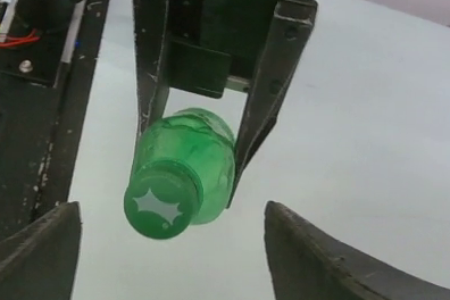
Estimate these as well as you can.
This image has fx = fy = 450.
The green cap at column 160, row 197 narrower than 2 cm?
no
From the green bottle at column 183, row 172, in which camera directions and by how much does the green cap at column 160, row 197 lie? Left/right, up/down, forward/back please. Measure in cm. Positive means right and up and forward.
[-0.9, -1.0, -1.0]
